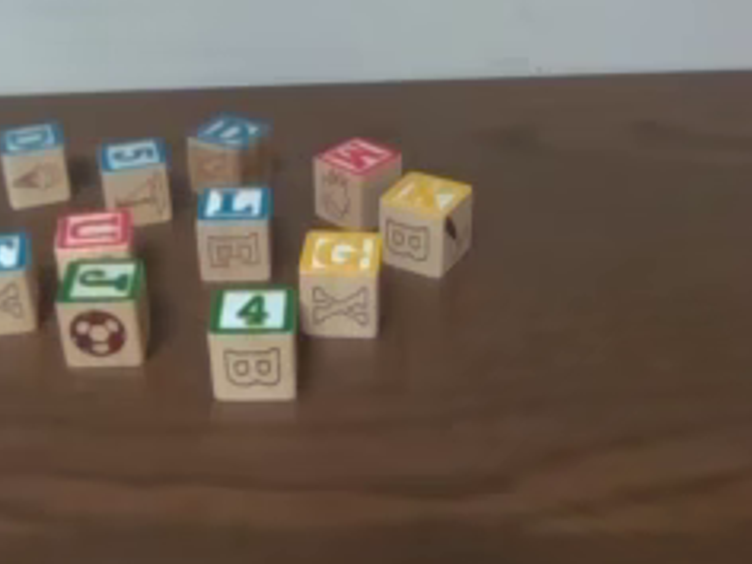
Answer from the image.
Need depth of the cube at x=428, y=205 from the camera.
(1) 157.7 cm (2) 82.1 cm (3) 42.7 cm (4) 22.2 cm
3
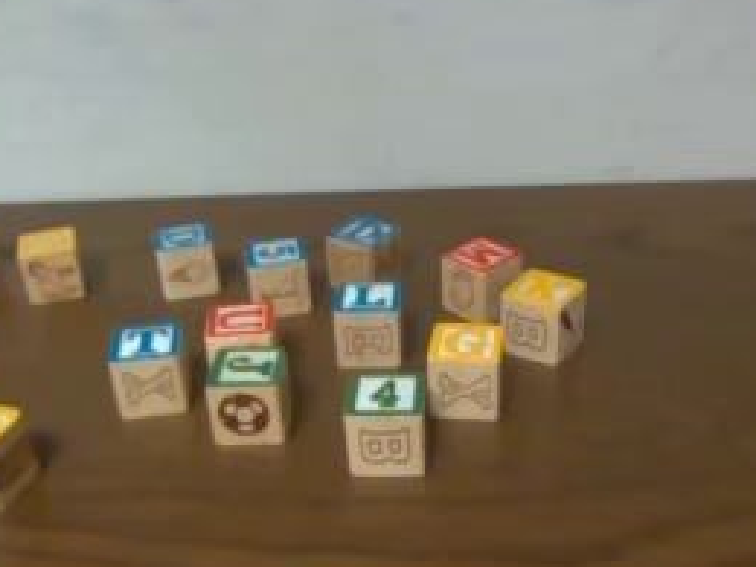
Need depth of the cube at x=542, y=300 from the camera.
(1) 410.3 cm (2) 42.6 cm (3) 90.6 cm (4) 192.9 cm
2
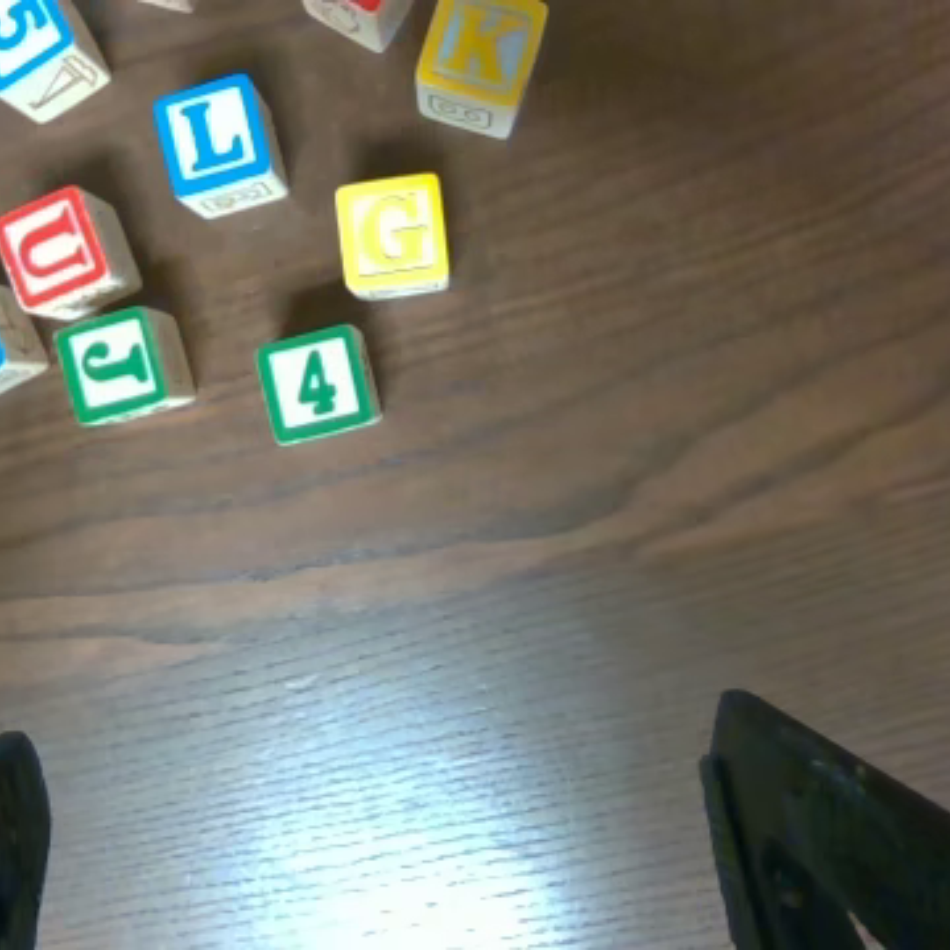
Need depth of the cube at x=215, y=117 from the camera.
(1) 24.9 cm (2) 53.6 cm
1
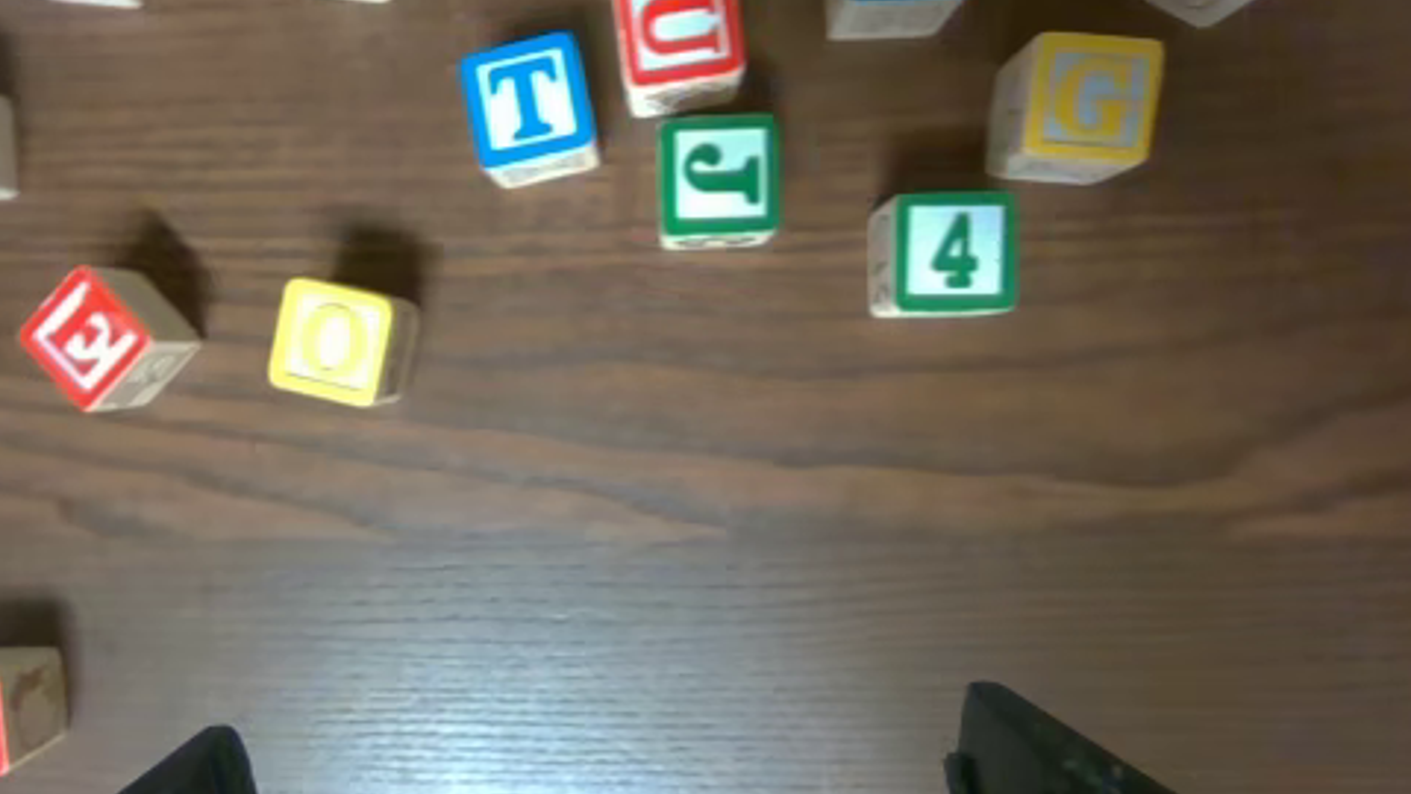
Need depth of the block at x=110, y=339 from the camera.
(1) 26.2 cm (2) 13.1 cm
1
